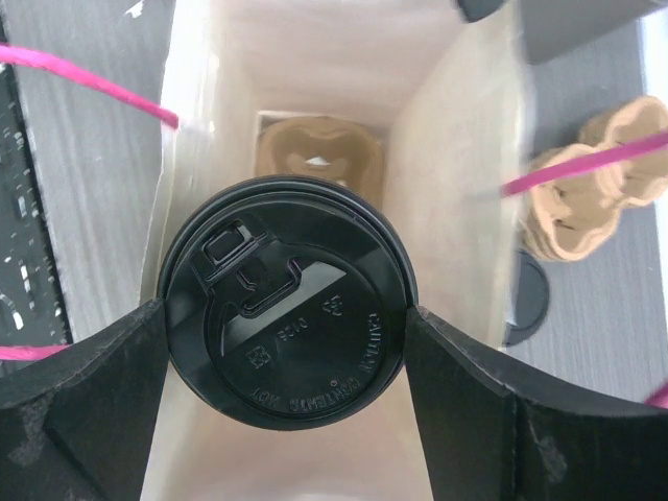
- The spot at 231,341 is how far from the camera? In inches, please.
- 5.6 inches
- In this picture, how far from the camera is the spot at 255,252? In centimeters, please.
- 13.8 centimeters
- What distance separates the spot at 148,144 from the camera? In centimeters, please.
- 37.4 centimeters
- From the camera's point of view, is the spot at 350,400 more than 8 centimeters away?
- Yes
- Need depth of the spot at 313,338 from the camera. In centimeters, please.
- 14.4 centimeters
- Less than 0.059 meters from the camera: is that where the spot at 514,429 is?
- No
